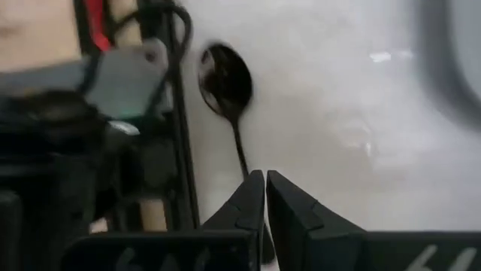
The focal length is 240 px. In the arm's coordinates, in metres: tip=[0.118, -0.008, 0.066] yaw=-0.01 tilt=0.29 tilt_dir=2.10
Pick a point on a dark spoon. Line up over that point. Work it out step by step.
Dark spoon: at (228, 89)
Where the gripper would land: (272, 148)
Error right in the image ≈ -0.038 m
Error up in the image ≈ 0.049 m
Image right, in the arm's axes = (cos(yaw), sin(yaw)) = (cos(-0.01), sin(-0.01)) = (1.000, -0.010)
Image up, in the arm's axes = (-sin(yaw), cos(yaw)) = (0.010, 1.000)
Move = error right * image right + error up * image up = -0.038 * (1.000, -0.010) + 0.049 * (0.010, 1.000) = (-0.038, 0.049) m
Goal = tip + move = (0.118, -0.008) + (-0.038, 0.049) = (0.080, 0.041) m
Distance to move = sqrt((-0.038)^2 + 0.049^2) = 0.062 m
Lined up to begin with (within 0.02 m)? 0.062 >= 0.02, so no
